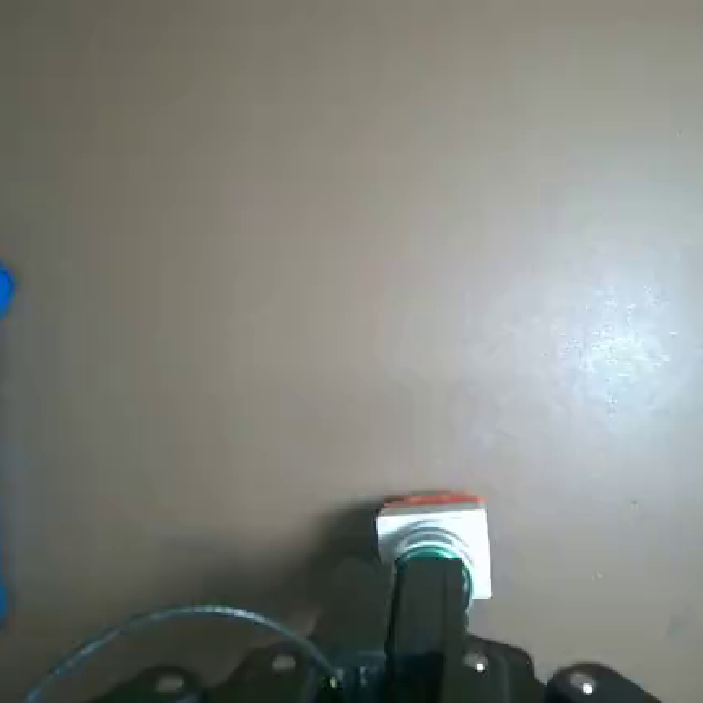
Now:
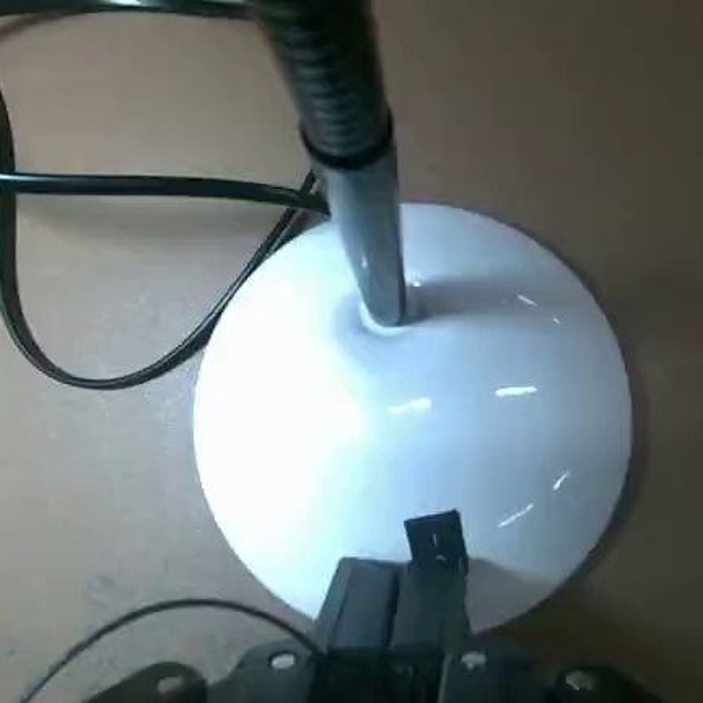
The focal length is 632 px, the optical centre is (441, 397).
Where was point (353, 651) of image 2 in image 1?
on the gripper
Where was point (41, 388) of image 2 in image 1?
out of view
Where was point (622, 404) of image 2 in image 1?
out of view
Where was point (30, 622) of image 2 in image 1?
out of view
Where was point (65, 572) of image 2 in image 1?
out of view
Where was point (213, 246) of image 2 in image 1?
out of view
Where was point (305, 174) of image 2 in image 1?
out of view
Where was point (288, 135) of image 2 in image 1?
out of view
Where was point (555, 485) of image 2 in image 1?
out of view
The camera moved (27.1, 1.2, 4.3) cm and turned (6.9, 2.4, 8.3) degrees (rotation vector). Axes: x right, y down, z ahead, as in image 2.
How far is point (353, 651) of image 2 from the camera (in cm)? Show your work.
In image 1: it moves with the camera, so can't triangulate
Depth by eye ≈ 11.1 cm
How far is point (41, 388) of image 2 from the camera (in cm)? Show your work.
In image 1: out of view, so can't triangulate
Depth by eye ≈ 20.7 cm
